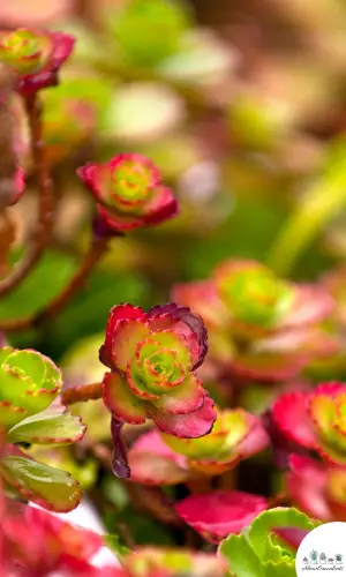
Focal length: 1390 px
<question>Looking at this photo, what's the depth of the fleshy leaf at [220, 512]? Answer in millimeters. Use a full sentence.</question>
<answer>The range from the camera to the fleshy leaf at [220, 512] is 234 mm.</answer>
<question>How distant is the plant stem at [82, 394] from the fleshy leaf at [220, 512]? Answer in millimeters. Use a full sentence.</question>
<answer>The estimated distance from the plant stem at [82, 394] to the fleshy leaf at [220, 512] is 32 mm.</answer>
